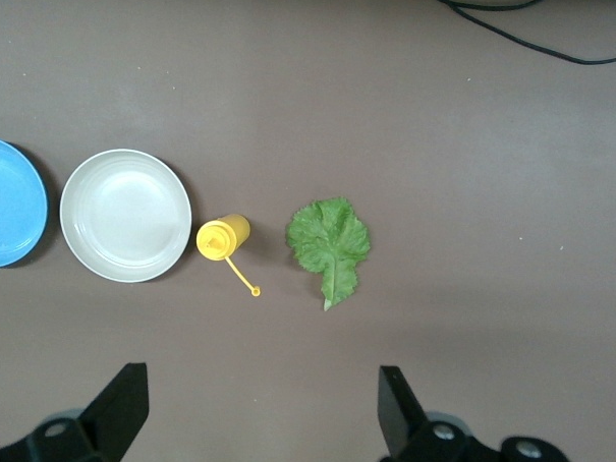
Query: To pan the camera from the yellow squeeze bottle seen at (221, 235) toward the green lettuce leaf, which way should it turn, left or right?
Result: Right
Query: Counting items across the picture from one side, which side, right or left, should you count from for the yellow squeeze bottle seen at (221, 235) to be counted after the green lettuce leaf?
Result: Right
